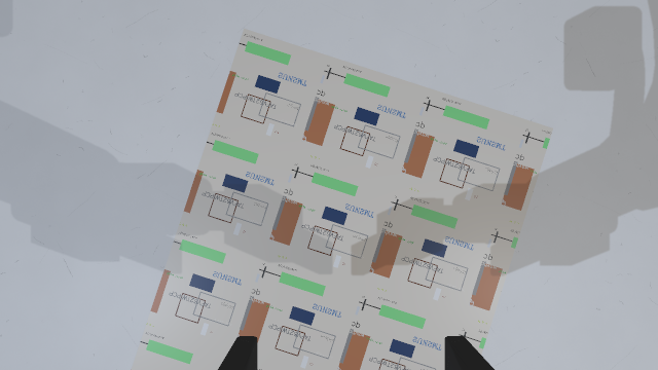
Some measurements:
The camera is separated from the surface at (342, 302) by 250 mm.
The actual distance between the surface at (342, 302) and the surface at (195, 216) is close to 109 mm.
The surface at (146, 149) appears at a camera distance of 252 mm.
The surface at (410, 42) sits 253 mm from the camera.
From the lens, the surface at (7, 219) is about 252 mm away.
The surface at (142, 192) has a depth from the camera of 252 mm.
